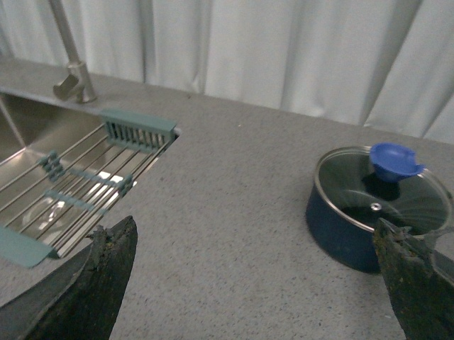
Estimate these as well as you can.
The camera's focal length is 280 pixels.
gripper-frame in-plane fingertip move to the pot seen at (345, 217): Right: 4.8 in, down: 5.2 in.
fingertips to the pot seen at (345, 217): 9.7 in.
